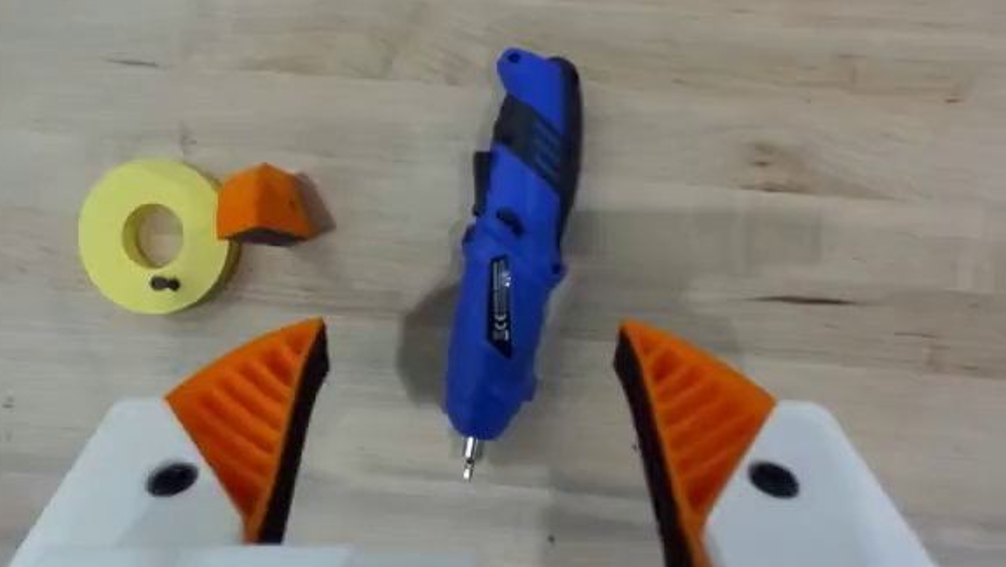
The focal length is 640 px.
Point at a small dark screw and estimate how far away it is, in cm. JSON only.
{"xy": [159, 283], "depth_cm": 35.8}
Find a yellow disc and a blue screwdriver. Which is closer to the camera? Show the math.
Yellow disc: pixel (143, 184), depth ≈ 36.3 cm
Blue screwdriver: pixel (527, 170), depth ≈ 32.5 cm
Comparison: 32.5 < 36.3
Closer to the camera: blue screwdriver
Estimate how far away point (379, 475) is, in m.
0.377
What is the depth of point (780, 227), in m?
0.356
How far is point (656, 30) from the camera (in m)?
0.356
